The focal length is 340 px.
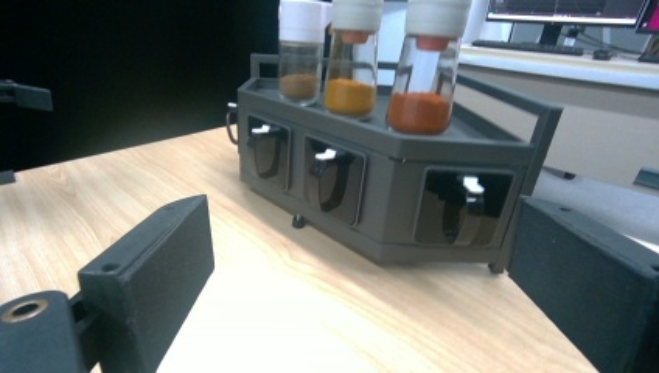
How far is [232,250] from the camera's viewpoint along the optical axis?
0.417 m

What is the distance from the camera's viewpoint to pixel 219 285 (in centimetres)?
36.5

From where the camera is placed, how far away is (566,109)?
1.384 m

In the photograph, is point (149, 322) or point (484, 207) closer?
point (149, 322)

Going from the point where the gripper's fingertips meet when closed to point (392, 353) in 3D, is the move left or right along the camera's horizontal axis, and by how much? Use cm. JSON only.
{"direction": "right", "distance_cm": 4.8}

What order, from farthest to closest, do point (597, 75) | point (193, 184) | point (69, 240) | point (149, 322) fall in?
1. point (597, 75)
2. point (193, 184)
3. point (69, 240)
4. point (149, 322)

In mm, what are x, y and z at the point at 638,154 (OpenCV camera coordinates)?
(1192, -123, 1294)

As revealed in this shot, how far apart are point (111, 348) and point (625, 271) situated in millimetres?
102

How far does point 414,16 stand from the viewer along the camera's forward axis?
33.1 cm

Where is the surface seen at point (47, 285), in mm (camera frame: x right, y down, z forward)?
(-291, 102, 348)

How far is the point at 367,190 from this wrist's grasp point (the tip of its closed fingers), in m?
0.255

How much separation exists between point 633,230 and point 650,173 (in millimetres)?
546

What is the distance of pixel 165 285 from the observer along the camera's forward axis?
0.243 ft

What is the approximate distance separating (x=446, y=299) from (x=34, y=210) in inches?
21.87

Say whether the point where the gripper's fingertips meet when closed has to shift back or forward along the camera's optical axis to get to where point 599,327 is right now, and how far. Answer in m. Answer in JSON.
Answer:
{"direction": "back", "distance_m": 0.040}

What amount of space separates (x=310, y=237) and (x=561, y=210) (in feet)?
1.248

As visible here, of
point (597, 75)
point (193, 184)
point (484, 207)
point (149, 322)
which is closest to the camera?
point (149, 322)

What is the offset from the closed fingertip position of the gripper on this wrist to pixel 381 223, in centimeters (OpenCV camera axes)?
(4.8, 3.2, 24.9)

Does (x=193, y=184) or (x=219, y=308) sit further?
(x=193, y=184)

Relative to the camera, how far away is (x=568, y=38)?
72.39 inches

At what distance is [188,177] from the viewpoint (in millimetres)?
592

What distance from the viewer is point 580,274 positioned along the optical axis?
0.253ft

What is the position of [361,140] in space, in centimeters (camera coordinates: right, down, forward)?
(3.4, -4.8, 35.5)

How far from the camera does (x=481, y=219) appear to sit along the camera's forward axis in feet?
1.170

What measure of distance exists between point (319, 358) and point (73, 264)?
296mm

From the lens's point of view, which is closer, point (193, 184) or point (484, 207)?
point (484, 207)

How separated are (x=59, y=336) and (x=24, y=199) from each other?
60.1cm
